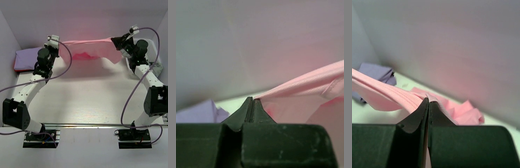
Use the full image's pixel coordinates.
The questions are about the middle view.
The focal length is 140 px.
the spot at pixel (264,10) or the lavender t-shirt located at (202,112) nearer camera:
spot at pixel (264,10)
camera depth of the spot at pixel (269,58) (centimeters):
49
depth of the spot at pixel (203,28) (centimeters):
38
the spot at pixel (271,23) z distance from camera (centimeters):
40
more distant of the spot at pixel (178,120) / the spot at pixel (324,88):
spot at pixel (178,120)
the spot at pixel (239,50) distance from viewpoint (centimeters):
45
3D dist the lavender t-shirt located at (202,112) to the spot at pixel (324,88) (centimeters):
45
